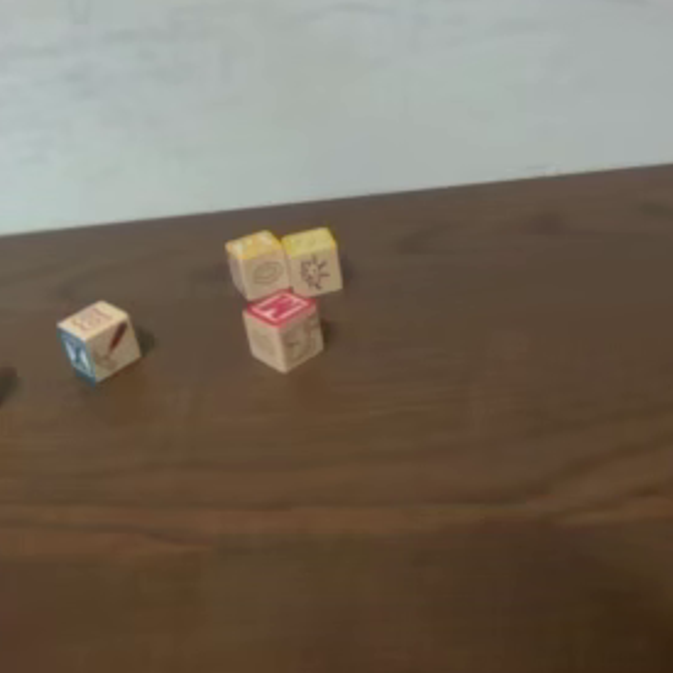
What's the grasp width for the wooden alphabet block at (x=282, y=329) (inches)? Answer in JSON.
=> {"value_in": 1.5}
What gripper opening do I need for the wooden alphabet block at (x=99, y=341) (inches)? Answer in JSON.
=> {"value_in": 1.5}
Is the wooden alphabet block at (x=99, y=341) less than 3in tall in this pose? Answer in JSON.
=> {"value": true}
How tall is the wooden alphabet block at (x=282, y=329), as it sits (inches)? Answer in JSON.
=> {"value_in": 1.2}
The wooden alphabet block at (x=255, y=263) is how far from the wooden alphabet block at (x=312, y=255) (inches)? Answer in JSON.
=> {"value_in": 1.4}
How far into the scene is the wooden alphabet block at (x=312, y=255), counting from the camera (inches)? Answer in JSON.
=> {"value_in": 19.0}
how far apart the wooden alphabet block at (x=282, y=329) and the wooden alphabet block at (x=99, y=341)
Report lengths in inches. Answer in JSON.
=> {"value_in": 4.1}
